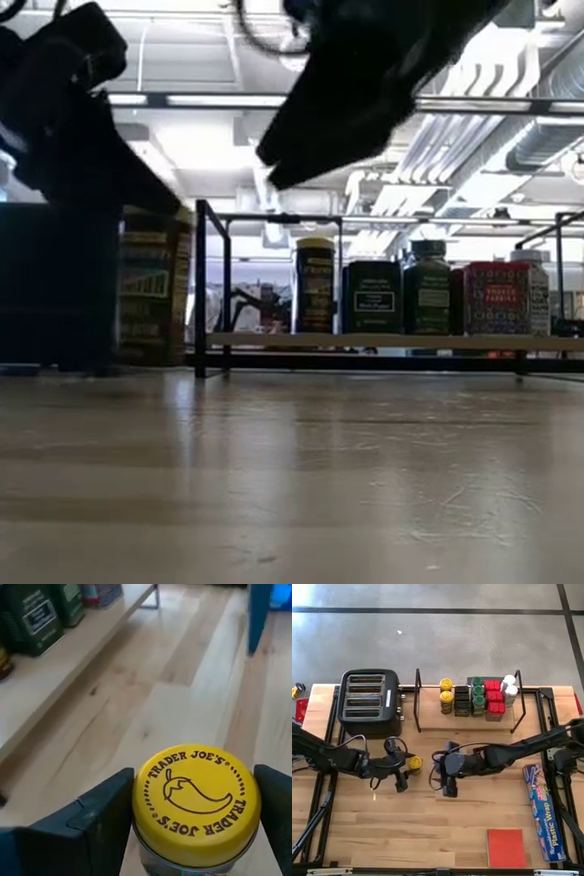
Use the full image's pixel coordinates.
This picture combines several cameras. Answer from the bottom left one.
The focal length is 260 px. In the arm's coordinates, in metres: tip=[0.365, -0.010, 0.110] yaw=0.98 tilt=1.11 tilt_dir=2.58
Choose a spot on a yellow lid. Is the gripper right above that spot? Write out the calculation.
Yellow lid: at (196, 796)
Going straight down, the gripper lands at: (192, 778)
Offset right in the picture ≈ 0.001 m
Offset up in the picture ≈ -0.017 m
Picture right, in the arm's axes = (cos(yaw), sin(yaw)) = (cos(0.98), sin(0.98)) = (0.557, 0.830)
Picture up, in the arm's axes = (-sin(yaw), cos(yaw)) = (-0.830, 0.557)
Move = offset right · picture right + offset up · picture up = 0.001 · (0.557, 0.830) + (-0.017) · (-0.830, 0.557) = (0.015, -0.009) m
New position = tip + move = (0.365, -0.010) + (0.015, -0.009) = (0.380, -0.019) m
Distance to move = √(0.015² + (-0.009)²) = 0.017 m
Lined up (within 0.02 m)? 0.017 < 0.02, so yes
